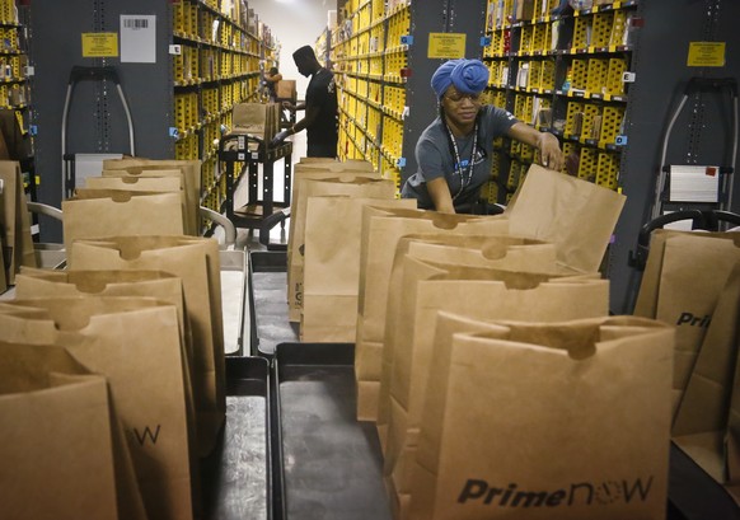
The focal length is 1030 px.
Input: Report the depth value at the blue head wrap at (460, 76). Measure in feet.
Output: approx. 13.4 feet
